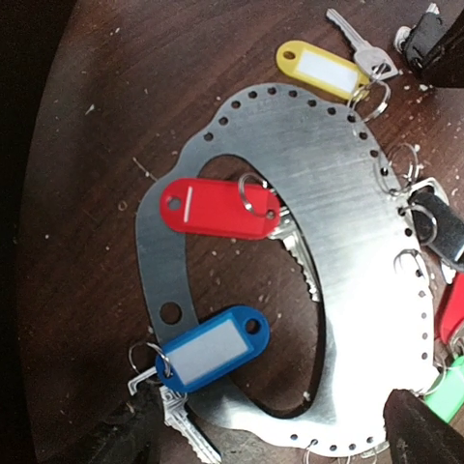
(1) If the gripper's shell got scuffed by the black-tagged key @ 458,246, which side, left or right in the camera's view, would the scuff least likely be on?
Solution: Left
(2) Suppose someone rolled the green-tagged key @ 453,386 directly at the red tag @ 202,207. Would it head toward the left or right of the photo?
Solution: Left
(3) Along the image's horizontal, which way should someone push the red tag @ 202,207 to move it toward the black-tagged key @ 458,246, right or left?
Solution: Right
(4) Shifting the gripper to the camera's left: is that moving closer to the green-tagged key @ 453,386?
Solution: No
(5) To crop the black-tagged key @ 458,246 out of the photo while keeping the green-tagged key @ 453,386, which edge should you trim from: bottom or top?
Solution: Top
